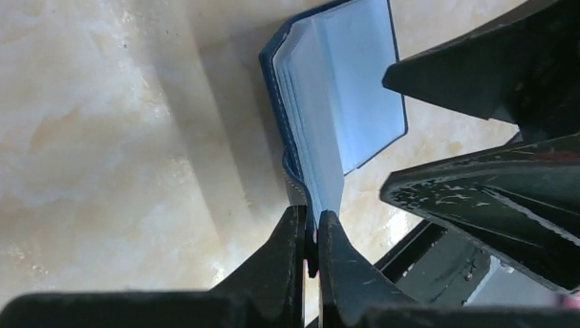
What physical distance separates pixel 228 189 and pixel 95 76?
0.269 ft

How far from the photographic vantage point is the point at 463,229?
0.502 feet

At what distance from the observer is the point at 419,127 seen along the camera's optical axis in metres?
0.321

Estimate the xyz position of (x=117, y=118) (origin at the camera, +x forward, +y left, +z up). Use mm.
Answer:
(168, 69, 18)

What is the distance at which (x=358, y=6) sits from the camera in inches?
9.45

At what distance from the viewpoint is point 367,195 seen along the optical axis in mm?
293

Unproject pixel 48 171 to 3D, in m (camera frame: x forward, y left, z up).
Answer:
(0.156, 0.089, -0.003)

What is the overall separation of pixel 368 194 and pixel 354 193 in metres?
0.016

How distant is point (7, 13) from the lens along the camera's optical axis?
13.9 cm

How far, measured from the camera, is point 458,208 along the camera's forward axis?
150 millimetres

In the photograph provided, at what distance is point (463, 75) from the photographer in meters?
0.200

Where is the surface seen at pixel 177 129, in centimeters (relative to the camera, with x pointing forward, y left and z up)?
(18.6, 5.0, 1.5)

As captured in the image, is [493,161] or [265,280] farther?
[493,161]

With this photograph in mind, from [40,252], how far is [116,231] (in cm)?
2.8

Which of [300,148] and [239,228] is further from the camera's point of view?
[239,228]

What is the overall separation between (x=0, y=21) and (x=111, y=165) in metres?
0.061

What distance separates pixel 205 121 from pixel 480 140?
307mm

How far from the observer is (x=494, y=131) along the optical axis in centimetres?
42.0

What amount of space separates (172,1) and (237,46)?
36 millimetres

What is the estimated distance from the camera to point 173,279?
20.1cm

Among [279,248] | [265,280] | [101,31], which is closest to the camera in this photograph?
[265,280]

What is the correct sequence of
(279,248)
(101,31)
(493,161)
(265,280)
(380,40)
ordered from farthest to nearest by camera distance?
(380,40)
(101,31)
(493,161)
(279,248)
(265,280)

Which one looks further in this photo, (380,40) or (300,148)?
(380,40)
